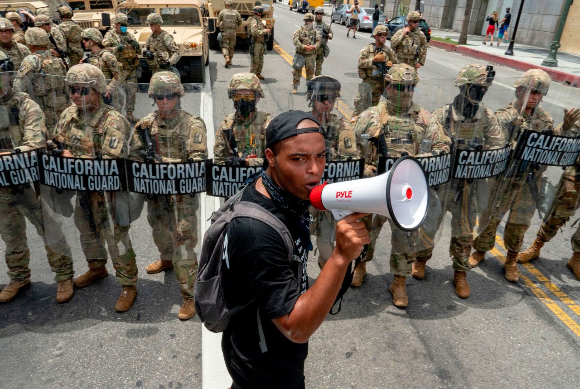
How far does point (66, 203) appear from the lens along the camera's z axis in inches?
158

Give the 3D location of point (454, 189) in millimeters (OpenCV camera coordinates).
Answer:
(1618, -49, 4379)

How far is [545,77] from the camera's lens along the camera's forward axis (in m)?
4.42

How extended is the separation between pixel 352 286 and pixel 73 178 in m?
2.90

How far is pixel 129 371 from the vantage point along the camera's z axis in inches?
139

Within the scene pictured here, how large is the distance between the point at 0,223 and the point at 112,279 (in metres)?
1.18

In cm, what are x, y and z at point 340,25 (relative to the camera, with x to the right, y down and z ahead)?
(373, -1249, 3284)

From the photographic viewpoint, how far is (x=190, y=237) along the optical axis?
4.07m

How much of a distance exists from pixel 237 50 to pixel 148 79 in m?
9.12

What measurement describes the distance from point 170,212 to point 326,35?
374 inches

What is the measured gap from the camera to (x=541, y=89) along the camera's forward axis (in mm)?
4398

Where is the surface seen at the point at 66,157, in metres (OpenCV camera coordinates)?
(-1.89, -0.31, 3.76)

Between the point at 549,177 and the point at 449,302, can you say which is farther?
the point at 549,177

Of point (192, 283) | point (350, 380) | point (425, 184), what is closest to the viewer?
point (425, 184)

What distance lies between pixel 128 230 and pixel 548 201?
435 centimetres

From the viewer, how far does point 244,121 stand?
416cm

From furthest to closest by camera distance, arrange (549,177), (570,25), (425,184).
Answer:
1. (570,25)
2. (549,177)
3. (425,184)

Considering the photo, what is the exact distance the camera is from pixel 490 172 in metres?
4.28

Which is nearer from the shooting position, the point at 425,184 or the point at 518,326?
the point at 425,184

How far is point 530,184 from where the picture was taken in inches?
183

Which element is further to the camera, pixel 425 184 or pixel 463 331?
pixel 463 331

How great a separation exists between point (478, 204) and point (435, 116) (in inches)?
39.2

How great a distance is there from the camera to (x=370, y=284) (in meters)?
4.81
